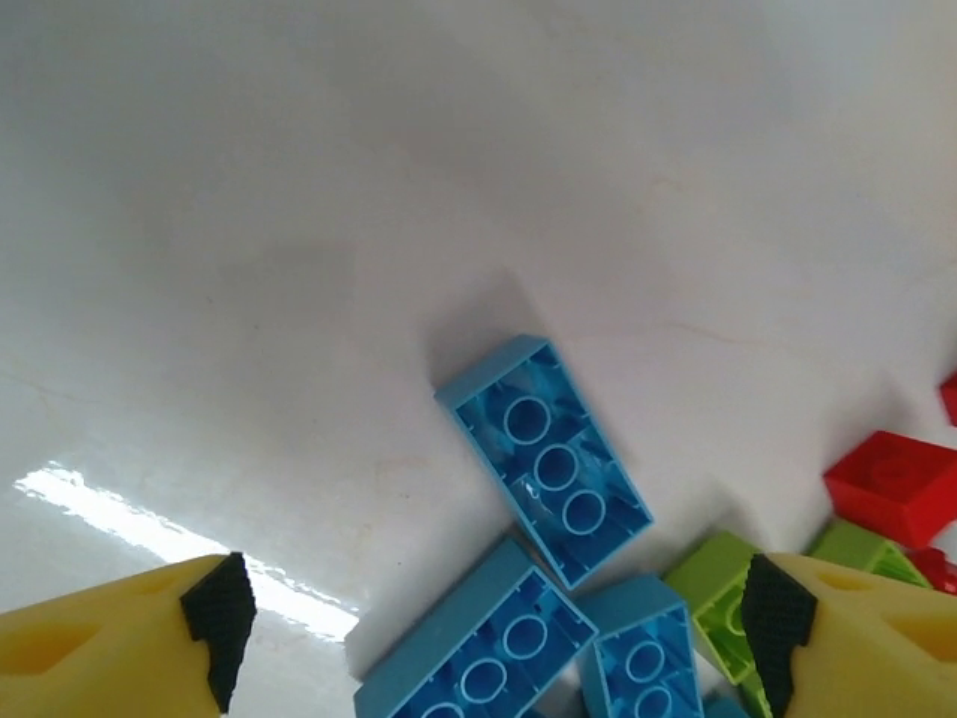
Query: Could you estimate how far the red brick at pixel (897,486) is from the fingertips of the gripper?
Result: 17.0 cm
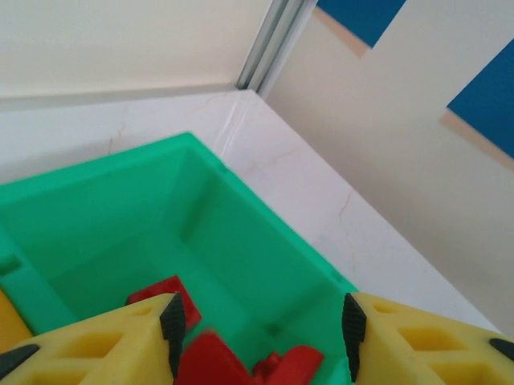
Query: Could you estimate how far the green bin at pixel (241,216) is from the fingertips of the gripper?
Result: 9.7 cm
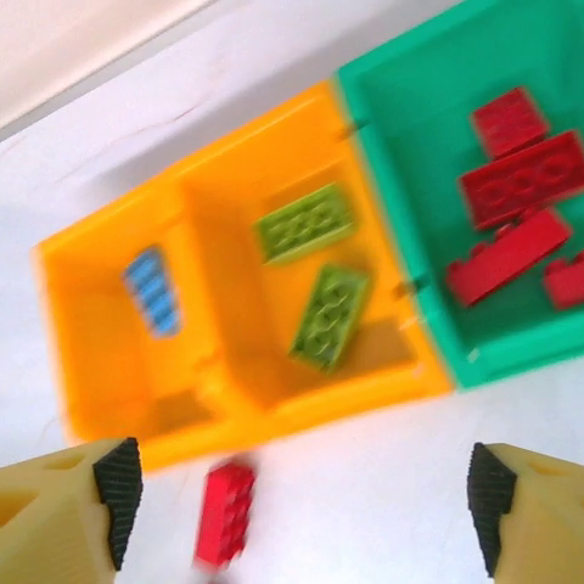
Query: Could you estimate how far the stray red brick at pixel (226,511) is from the fingertips of the gripper?
Result: 25.4 cm
